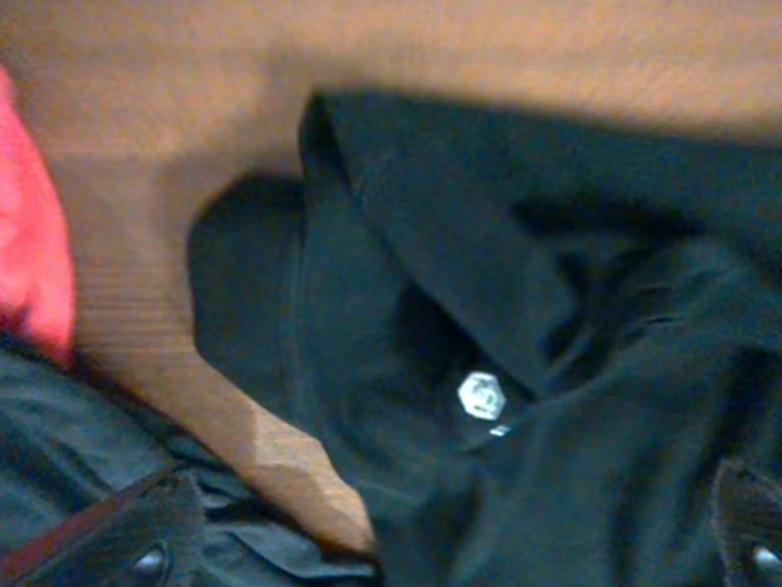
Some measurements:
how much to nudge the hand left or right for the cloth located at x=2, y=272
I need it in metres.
Close to 0.201m to the left.
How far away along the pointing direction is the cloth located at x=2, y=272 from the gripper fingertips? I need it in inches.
Around 5.6in forward.
